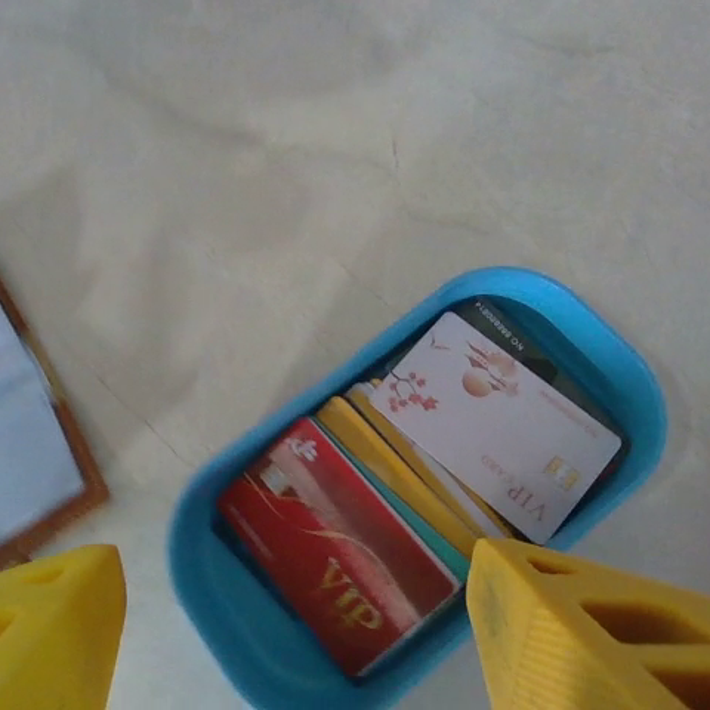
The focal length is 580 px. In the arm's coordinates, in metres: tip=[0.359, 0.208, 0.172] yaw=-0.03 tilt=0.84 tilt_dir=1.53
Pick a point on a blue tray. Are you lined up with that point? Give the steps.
Blue tray: at (268, 654)
Where the gripper would land if it went straight down: (294, 583)
Error right in the image ≈ -0.010 m
Error up in the image ≈ -0.025 m
Image right, in the arm's axes = (cos(yaw), sin(yaw)) = (cos(-0.03), sin(-0.03)) = (1.000, -0.030)
Image up, in the arm's axes = (-sin(yaw), cos(yaw)) = (0.030, 1.000)
Move = error right × image right + error up × image up = -0.010 × (1.000, -0.030) + (-0.025) × (0.030, 1.000) = (-0.011, -0.025) m
Target = tip + move = (0.359, 0.208) + (-0.011, -0.025) = (0.348, 0.183) m
Distance to move = √((-0.011)² + (-0.025)²) = 0.027 m
Lined up (within 0.02 m)? 0.027 ≥ 0.02, so no
